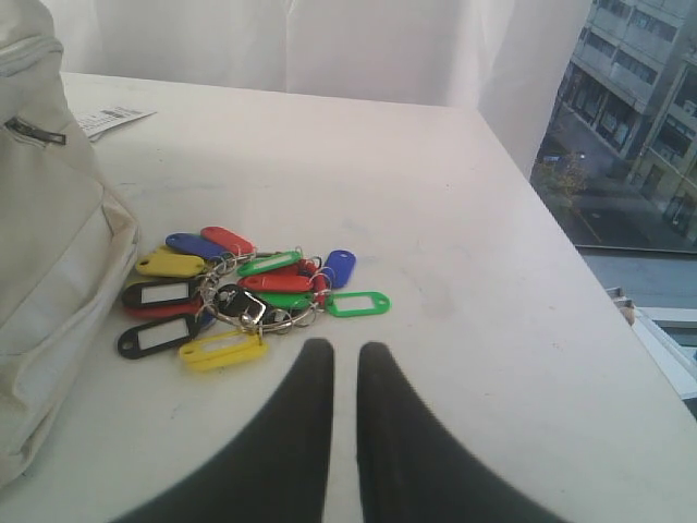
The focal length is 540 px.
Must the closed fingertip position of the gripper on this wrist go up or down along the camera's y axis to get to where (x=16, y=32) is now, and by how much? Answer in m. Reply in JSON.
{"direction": "up", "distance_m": 0.143}

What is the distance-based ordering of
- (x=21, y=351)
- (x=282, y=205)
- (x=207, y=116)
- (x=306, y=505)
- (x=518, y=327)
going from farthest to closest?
(x=207, y=116)
(x=282, y=205)
(x=518, y=327)
(x=21, y=351)
(x=306, y=505)

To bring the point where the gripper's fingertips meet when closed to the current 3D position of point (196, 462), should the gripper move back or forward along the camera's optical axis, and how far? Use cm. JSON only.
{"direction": "forward", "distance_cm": 14.6}

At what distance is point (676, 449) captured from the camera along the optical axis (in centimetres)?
30.5

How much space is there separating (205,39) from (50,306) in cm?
52.6

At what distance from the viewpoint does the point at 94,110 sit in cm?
59.2

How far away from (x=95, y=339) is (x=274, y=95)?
451 mm

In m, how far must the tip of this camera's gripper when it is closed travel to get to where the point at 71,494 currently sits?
0.197

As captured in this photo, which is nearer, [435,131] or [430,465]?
[430,465]

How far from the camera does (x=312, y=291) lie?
367 mm

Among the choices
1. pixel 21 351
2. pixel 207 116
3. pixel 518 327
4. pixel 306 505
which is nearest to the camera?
pixel 306 505

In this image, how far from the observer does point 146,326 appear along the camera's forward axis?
329 mm

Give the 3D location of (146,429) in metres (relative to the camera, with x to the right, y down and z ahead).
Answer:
(-0.103, 0.098, 0.278)

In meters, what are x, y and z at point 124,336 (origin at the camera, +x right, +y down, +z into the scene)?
(-0.133, 0.058, 0.323)

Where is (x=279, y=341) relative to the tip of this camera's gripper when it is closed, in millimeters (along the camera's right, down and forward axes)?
(-42, 33, 219)

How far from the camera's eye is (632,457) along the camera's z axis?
297 mm

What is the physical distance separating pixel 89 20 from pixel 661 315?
137.0cm

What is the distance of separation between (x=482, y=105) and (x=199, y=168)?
0.463m

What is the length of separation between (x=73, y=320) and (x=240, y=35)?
1.752ft

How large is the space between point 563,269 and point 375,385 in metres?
0.384

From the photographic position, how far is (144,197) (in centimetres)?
45.9

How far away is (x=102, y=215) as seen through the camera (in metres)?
0.364

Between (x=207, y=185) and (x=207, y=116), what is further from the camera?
(x=207, y=116)

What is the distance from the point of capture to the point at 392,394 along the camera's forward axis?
0.092 metres

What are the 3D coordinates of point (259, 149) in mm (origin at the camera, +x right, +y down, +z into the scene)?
(-91, -93, 561)

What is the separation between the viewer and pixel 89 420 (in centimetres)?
27.9

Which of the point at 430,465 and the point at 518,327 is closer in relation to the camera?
the point at 430,465
